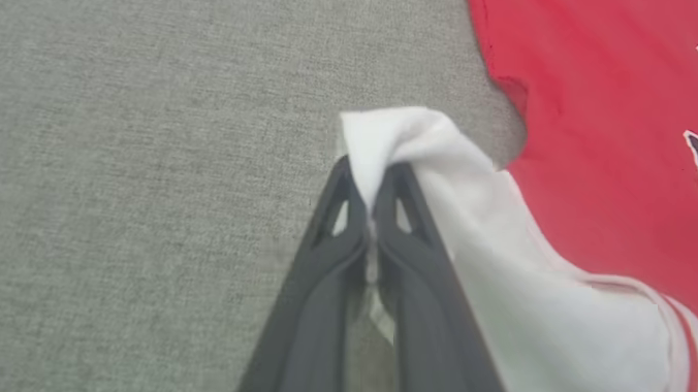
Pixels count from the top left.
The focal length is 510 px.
Between the spot at pixel <45, 176> and the white sleeve located at <477, 210>, what's closest to the camera?
The white sleeve located at <477, 210>

Distance of the spot at pixel <370, 143> from the lens?
91 mm

I'm wondering how far the spot at pixel <480, 42> is from the white sleeve located at <477, 210>.
163 mm

How far is the spot at pixel <541, 71> from where the picture was taken?
229 mm

I need to know which is nearer the camera, the spot at pixel <51, 82> or the spot at pixel <480, 42>.
The spot at pixel <51, 82>

I want to know how far the spot at pixel <112, 62> is from the camera.
205 mm

I'd like the distance from the camera to the spot at pixel <100, 361>.
153 mm

What's the 3D distance the spot at pixel <45, 176> to the spot at pixel <370, 143>?
135 mm

